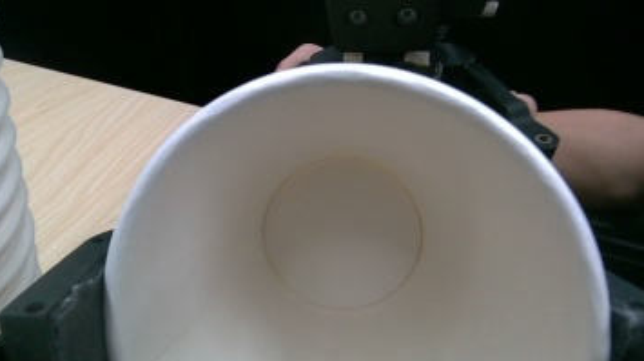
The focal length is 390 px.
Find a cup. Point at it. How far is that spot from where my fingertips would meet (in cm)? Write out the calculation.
Where the fingertips would meet: at (309, 240), depth ≈ 11.2 cm
Cup: at (343, 225), depth ≈ 11.5 cm
Ahead = object depth - fingertip depth = 11.5 - 11.2 = 0.3 cm
Right of the fingertips ≈ 1.0 cm
Down from the fingertips ≈ -0.4 cm
Straight-line distance = √(ahead² + right² + down²) = √(0.3² + 1.0² + (-0.4)²) = 1.1 cm
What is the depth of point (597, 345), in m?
0.059
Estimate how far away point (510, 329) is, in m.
0.074
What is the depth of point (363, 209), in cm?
11.2
